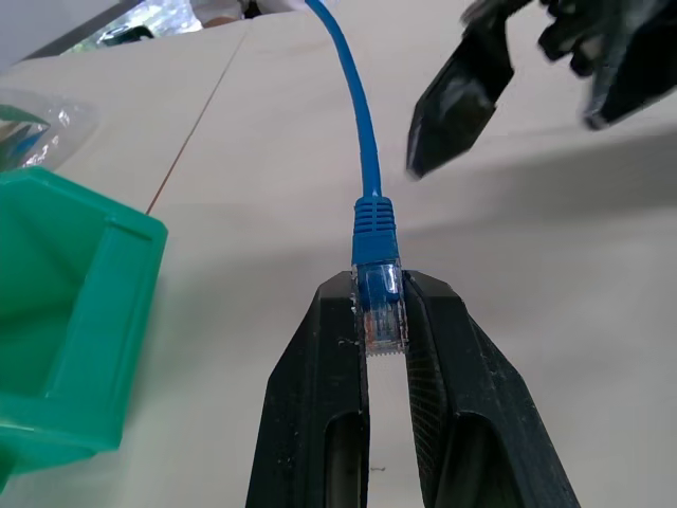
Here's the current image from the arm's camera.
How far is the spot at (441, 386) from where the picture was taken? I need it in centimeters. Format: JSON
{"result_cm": 6.3}
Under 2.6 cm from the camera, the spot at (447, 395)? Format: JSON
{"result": false}
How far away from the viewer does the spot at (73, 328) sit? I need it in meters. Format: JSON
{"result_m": 0.162}
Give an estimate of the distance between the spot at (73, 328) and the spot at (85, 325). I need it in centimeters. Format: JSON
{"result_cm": 0.4}
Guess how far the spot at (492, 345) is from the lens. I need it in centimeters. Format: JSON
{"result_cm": 6.9}
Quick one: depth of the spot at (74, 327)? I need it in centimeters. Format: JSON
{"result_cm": 16.2}
